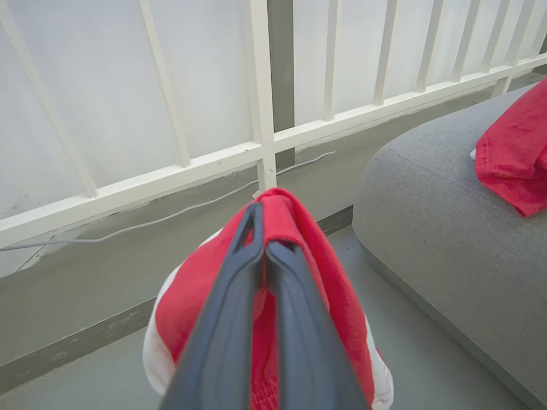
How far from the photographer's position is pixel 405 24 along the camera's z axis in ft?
2.741

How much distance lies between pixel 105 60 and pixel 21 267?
0.547m

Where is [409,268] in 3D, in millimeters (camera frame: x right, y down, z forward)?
(233, 108, 491)

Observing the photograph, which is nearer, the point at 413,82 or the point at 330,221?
the point at 330,221

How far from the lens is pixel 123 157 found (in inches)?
27.64

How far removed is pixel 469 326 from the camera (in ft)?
1.419

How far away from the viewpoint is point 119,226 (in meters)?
0.744

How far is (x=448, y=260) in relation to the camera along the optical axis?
42.4 cm

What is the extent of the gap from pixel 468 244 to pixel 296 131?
0.474 meters

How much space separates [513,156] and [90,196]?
0.696 m

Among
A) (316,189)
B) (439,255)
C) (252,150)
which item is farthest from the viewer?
(316,189)

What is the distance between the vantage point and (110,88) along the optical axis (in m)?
0.618

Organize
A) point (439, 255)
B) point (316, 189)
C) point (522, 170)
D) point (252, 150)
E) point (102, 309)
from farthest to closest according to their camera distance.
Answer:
point (316, 189) → point (252, 150) → point (102, 309) → point (439, 255) → point (522, 170)

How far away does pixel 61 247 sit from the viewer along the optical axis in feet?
2.265

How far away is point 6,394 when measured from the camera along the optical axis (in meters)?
0.474

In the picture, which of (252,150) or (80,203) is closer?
(80,203)

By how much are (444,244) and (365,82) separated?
0.664 metres

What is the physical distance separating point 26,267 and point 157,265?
344 millimetres

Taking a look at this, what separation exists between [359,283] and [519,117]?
0.437 m

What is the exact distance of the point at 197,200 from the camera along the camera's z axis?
2.717 ft

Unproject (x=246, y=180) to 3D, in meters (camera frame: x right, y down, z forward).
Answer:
(-0.087, -0.082, 0.900)

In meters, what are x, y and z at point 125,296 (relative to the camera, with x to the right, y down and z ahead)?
(-0.315, 0.196, 0.573)

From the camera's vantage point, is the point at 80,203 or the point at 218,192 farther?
the point at 218,192
